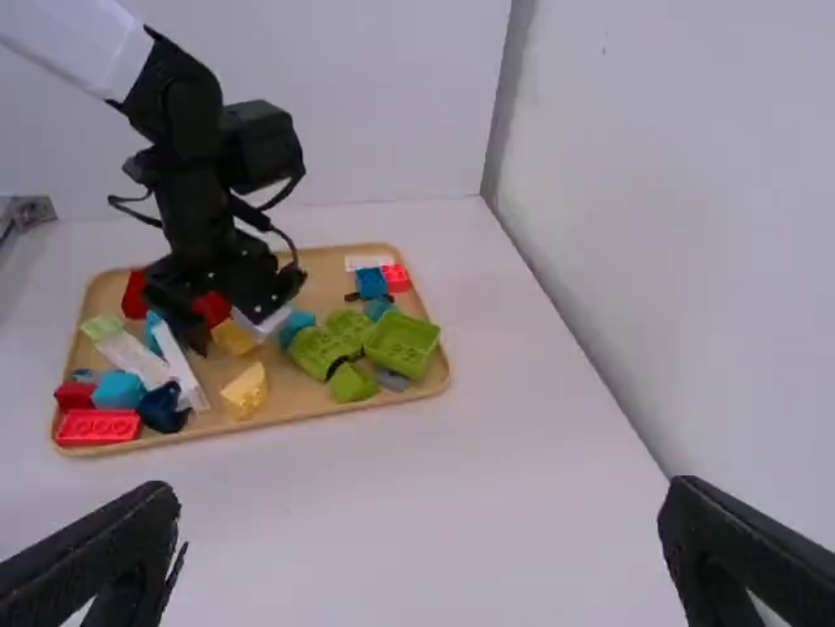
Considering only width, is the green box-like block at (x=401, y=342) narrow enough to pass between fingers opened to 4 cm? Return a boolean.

False

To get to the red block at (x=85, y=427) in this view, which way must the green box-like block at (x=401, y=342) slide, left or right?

Left

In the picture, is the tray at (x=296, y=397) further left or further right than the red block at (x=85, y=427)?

Right

